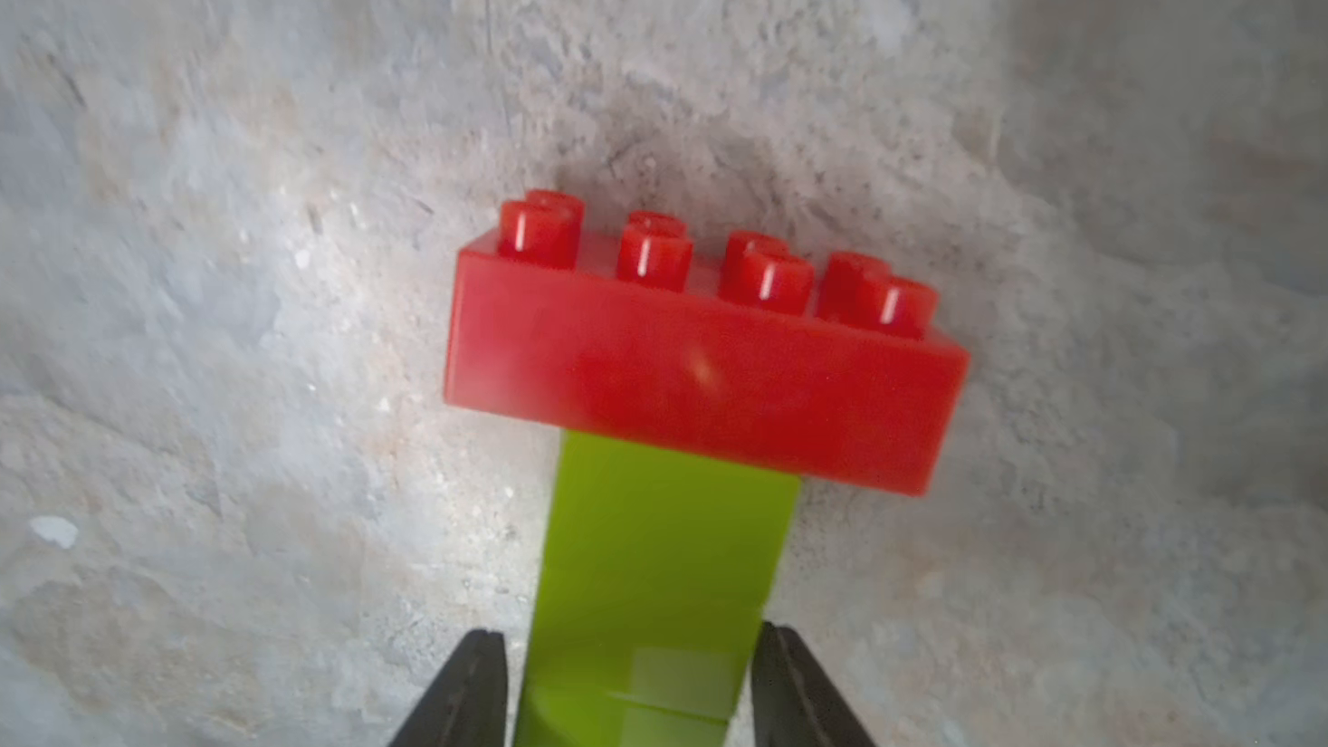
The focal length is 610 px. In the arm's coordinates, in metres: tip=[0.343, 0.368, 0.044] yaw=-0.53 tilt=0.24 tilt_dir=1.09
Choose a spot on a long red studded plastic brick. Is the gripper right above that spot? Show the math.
Long red studded plastic brick: pixel (613, 335)
Spot straight below the gripper: (629, 652)
Gap right in the picture ≈ -0.002 m
Gap up in the picture ≈ 0.050 m
Picture right, in the arm's axes = (cos(yaw), sin(yaw)) = (cos(-0.53), sin(-0.53)) = (0.863, -0.506)
Picture up, in the arm's axes = (-sin(yaw), cos(yaw)) = (0.506, 0.863)
Move = gap right × picture right + gap up × picture up = -0.002 × (0.863, -0.506) + 0.050 × (0.506, 0.863) = (0.024, 0.044) m
New position = tip + move = (0.343, 0.368) + (0.024, 0.044) = (0.367, 0.412) m
Length of the move = √(0.024² + 0.044²) = 0.050 m
Lined up (within 0.02 m)? 0.050 ≥ 0.02, so no
